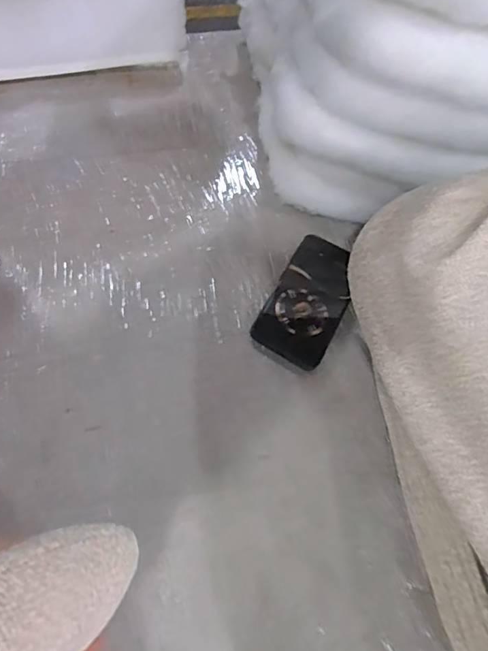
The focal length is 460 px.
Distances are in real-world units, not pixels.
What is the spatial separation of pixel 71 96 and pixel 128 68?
10.9cm

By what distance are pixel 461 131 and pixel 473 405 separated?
272 mm

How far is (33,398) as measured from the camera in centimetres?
47.3

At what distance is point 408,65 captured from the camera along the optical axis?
41.7 cm

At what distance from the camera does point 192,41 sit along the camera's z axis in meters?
0.789

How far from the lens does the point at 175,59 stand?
708 mm

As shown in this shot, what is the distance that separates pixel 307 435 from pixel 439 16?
400mm

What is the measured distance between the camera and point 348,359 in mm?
556

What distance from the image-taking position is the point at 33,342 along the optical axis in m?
0.498

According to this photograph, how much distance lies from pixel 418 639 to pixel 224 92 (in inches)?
27.33

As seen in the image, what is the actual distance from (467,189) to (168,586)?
42.1 centimetres

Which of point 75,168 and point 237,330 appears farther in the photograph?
point 75,168

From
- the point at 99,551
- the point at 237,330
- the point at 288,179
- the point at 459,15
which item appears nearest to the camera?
the point at 99,551

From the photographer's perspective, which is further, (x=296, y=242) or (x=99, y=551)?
(x=296, y=242)

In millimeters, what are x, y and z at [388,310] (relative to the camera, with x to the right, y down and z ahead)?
(111, -18, 407)

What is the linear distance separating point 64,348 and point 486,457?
15.11 inches

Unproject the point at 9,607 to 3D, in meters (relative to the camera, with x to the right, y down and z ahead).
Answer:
(-0.084, 0.097, 0.171)

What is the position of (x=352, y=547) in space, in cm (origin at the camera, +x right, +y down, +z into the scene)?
(8.6, 18.7, 48.3)

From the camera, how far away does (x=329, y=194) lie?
23.58 inches

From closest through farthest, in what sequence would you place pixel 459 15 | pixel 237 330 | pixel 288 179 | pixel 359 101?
pixel 459 15 < pixel 359 101 < pixel 237 330 < pixel 288 179

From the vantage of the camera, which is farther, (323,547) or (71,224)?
(71,224)

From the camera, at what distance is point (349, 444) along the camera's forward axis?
1.719 feet

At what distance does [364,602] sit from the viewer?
1.532ft
